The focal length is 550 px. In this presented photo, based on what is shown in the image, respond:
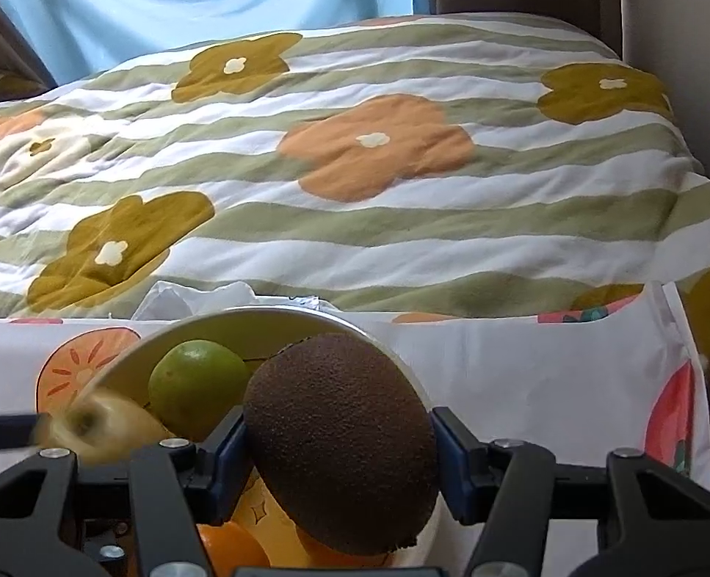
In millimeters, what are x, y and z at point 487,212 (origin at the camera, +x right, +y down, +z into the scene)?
(164, -94, 664)

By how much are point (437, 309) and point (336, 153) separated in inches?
13.34

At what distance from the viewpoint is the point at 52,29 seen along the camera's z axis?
4.617 ft

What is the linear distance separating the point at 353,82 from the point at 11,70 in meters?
1.268

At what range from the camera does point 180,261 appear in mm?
664

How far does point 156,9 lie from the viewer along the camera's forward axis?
138.7 centimetres

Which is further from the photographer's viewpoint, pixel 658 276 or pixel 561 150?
pixel 561 150

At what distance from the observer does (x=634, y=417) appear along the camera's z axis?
249mm

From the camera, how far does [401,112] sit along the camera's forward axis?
33.64 inches

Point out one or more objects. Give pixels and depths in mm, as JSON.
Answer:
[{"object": "bed", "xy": [255, 167], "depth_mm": 803}, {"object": "bench", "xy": [550, 380], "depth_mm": 281}]

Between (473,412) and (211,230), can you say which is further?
(211,230)

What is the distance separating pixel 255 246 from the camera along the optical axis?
0.676 metres

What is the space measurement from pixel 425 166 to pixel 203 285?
0.344 m

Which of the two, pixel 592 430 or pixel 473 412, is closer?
pixel 592 430

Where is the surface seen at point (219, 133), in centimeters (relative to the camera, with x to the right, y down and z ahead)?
(-23.2, -26.8, 90.2)

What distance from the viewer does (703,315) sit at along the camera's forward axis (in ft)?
1.560

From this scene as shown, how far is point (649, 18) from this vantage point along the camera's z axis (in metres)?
0.996

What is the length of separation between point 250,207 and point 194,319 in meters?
0.451
